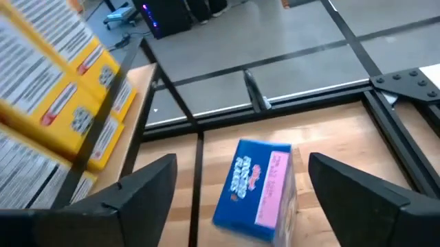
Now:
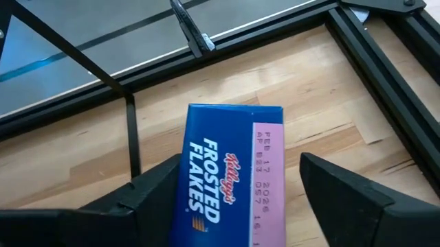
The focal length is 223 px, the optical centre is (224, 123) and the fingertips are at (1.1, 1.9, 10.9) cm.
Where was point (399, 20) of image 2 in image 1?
[424, 106]
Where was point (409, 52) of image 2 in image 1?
[433, 132]
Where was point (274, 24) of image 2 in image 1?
[319, 96]
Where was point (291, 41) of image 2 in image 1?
[332, 110]
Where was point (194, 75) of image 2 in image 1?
[252, 125]
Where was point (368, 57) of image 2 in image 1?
[393, 131]
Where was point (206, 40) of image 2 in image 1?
[265, 101]
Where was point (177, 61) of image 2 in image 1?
[241, 113]
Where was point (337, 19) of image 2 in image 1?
[370, 99]
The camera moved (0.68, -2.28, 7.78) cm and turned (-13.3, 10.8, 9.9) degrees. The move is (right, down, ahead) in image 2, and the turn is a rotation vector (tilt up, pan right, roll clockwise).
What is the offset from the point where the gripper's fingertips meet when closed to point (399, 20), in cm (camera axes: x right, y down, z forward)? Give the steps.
Match in image 1: (424, 106)
Lens distortion: small
Without the rotation = (424, 106) rotated by (13.3, -10.8, -9.9) degrees = (358, 29)
Disparity in x = 358 - 399 = -41 px
Pixels from centre = 358 - 224 = 134 px
Depth = (focal length · move right - pixels from centre · move ahead) / disparity = (223 · 0.68 - 134 · 7.78) / (-41) = (151.64 - 1042.52) / (-41) = -890.88 / (-41) = 21.7 cm
Right of the camera ≈ 17.2 cm
Down from the camera ≈ -10.2 cm
From the fingertips = (right, down, depth) - fingertips = (17.2, -10.2, 21.7) - (1.1, 1.9, 10.9) = (16.1, -12.1, 10.8) cm
Between the fingers? no
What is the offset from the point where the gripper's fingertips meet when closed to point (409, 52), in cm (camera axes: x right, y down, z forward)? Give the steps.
Match in image 1: (433, 132)
Lens distortion: small
Without the rotation = (433, 132) rotated by (13.3, -10.8, -9.9) degrees = (365, 53)
Disparity in x = 365 - 409 = -44 px
Pixels from centre = 365 - 224 = 141 px
Depth = (focal length · move right - pixels from centre · move ahead) / disparity = (223 · 0.68 - 141 · 7.78) / (-44) = (151.64 - 1096.98) / (-44) = -945.34 / (-44) = 21.5 cm
Right of the camera ≈ 18.0 cm
Down from the camera ≈ -6.9 cm
From the fingertips = (right, down, depth) - fingertips = (18.0, -6.9, 21.5) - (1.1, 1.9, 10.9) = (16.9, -8.8, 10.6) cm
Between the fingers? no
